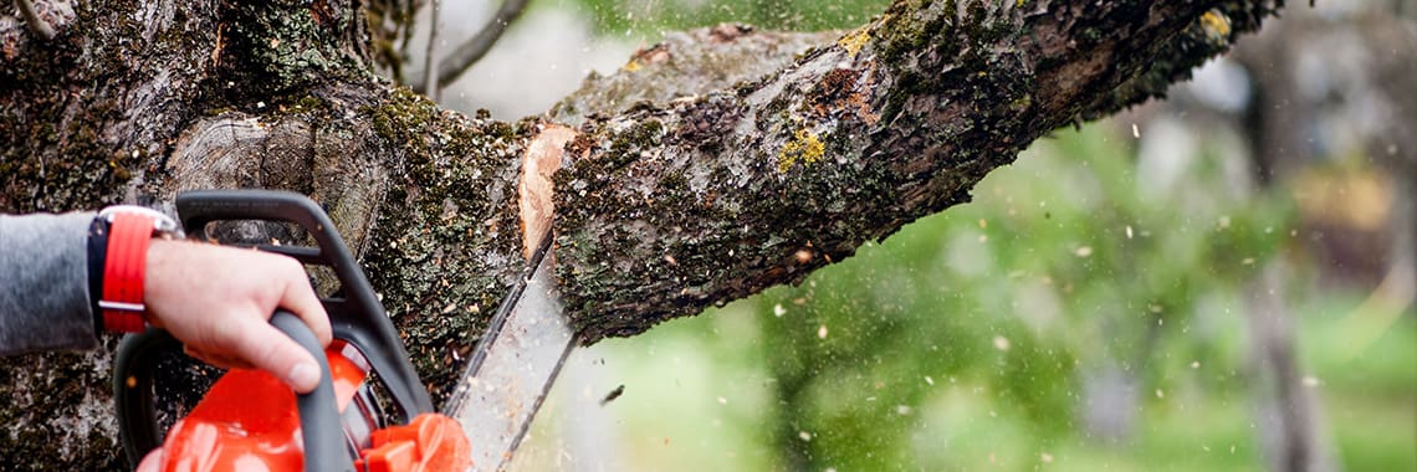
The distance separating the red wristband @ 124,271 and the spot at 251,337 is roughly 8 cm.
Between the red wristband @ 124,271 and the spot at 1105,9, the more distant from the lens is the spot at 1105,9.
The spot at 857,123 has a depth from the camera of 96 cm.
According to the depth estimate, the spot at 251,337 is 67 cm from the camera.
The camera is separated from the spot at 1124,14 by 84 cm.
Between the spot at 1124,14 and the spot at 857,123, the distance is 21 cm.
